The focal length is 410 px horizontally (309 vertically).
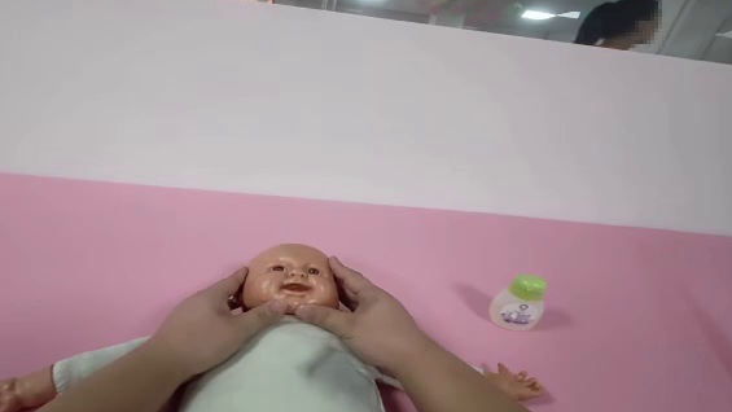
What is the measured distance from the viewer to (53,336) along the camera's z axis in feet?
1.38

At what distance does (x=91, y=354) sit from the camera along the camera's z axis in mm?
362

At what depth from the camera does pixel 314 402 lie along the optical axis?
31.9 centimetres

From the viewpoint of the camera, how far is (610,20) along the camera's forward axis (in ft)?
5.28

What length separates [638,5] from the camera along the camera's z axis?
5.143 ft

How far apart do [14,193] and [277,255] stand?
65.0 cm

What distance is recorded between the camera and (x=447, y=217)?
80.8 centimetres

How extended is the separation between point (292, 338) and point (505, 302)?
291 millimetres

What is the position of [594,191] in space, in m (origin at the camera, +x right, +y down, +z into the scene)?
(0.512, -0.046, 0.976)

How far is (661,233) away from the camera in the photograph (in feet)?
3.27

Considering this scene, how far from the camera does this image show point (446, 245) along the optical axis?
2.380 feet

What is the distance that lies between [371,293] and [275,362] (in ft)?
0.41

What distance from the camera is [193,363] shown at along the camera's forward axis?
0.33 metres

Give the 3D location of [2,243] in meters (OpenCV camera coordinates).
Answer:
(-0.530, 0.073, 0.566)

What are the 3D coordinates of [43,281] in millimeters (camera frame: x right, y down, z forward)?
(-412, 127, 501)
